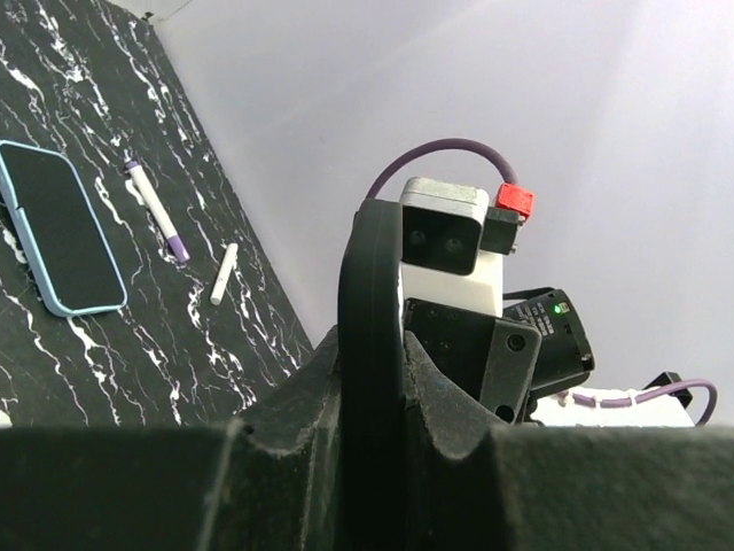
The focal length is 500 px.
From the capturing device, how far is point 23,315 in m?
0.362

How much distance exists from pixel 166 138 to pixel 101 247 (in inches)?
10.57

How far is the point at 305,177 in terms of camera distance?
31.34 inches

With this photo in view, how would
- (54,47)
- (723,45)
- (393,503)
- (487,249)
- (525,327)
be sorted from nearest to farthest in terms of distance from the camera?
1. (393,503)
2. (525,327)
3. (487,249)
4. (54,47)
5. (723,45)

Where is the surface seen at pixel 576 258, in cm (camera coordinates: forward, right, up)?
(72.3, 31.0, 2.5)

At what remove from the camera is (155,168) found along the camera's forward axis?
60.4 centimetres

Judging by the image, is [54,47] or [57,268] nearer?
[57,268]

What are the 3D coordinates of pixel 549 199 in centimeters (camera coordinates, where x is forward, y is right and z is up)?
(71.9, 26.9, 11.2)

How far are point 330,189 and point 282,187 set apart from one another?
8.1 cm

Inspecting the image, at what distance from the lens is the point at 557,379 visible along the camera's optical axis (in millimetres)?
307

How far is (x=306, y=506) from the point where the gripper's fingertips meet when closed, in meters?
0.096

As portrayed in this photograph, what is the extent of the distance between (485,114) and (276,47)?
34.0cm

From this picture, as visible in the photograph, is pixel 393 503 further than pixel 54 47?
No

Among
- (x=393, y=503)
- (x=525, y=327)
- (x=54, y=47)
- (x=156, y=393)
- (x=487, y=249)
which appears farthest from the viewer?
(x=54, y=47)

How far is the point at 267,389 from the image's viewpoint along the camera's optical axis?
0.615 meters

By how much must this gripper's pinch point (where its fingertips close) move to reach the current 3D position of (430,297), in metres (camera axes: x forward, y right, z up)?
(0.096, 0.029, 0.008)

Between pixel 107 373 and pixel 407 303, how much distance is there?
0.962ft

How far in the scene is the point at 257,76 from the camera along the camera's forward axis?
0.790 m

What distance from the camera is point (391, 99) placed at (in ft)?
2.459

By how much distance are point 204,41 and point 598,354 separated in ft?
2.578

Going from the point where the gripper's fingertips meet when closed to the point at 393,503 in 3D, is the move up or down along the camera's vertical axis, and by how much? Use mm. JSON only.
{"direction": "down", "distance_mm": 22}

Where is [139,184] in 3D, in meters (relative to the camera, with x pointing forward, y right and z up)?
(0.552, -0.250, 0.100)

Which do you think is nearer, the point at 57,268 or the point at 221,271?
the point at 57,268

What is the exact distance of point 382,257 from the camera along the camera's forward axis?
9.9 cm

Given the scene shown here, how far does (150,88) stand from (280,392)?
70.3cm

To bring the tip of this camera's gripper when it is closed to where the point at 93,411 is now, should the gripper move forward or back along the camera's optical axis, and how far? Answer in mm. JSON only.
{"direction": "forward", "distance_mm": 230}

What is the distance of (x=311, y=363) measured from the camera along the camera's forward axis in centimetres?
11.2
